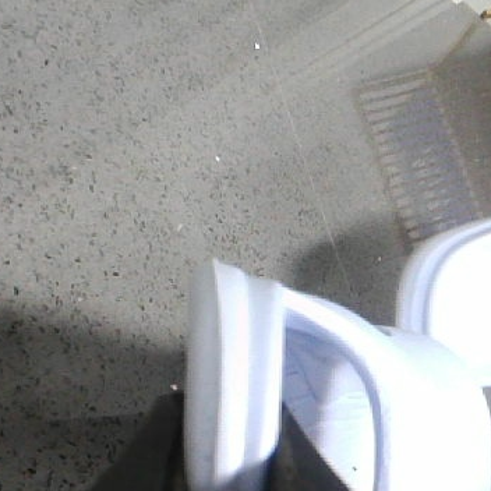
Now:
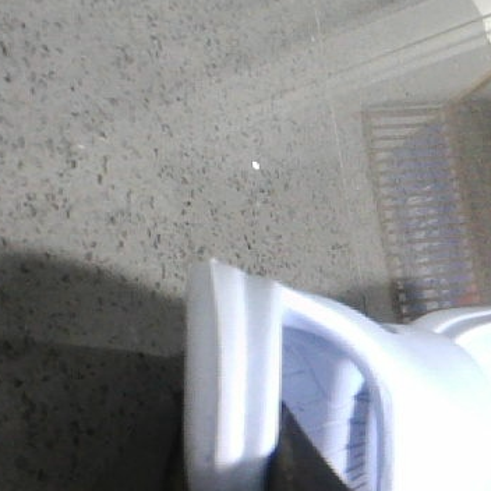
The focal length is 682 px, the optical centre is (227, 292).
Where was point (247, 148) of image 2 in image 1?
[208, 146]
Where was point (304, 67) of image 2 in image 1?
[253, 71]
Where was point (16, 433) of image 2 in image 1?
[61, 361]
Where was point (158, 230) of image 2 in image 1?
[142, 219]
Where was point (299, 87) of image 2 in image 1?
[250, 88]
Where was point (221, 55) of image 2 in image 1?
[174, 78]
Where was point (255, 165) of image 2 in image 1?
[218, 158]
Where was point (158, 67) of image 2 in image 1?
[124, 99]
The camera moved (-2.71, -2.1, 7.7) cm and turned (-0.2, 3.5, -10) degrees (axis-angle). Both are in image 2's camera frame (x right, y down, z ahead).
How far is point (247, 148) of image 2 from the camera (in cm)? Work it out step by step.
Match in image 1: (208, 146)
Lens distortion: small
Corrected for the turn = (208, 146) rotated by (0.2, -3.5, 10) degrees = (192, 138)
Parallax in x = 192 − 247 = -55 px
Pixels from centre = 192 − 227 = -35 px
Depth = (focal length × move right − pixels from centre × move ahead) / parallax = (682 × (-2.71) − (-35) × 7.7) / (-55) = (-1848.22 − (-269.5)) / (-55) = -1578.72 / (-55) = 28.7 cm
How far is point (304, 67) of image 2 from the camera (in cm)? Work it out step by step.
Match in image 1: (253, 71)
Lens distortion: small
Corrected for the turn = (253, 71) rotated by (0.2, -3.5, 10) degrees = (250, 73)
Parallax in x = 250 − 304 = -54 px
Pixels from centre = 250 − 227 = 23 px
Depth = (focal length × move right − pixels from centre × move ahead) / parallax = (682 × (-2.71) − 23 × 7.7) / (-54) = (-1848.22 − 177.1) / (-54) = -2025.32 / (-54) = 37.5 cm
